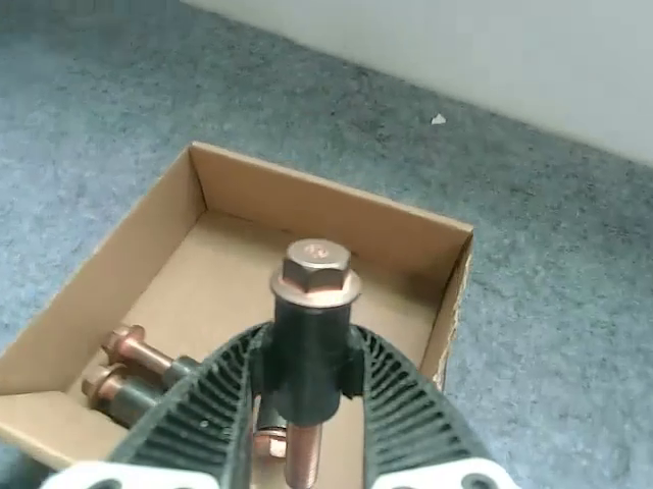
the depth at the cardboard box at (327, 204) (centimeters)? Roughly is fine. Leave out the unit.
24
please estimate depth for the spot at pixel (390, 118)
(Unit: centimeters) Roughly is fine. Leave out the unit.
34
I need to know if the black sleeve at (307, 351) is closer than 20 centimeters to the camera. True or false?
true
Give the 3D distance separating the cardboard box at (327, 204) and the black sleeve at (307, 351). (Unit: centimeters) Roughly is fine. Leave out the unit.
14
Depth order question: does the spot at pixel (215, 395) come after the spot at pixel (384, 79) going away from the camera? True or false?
false
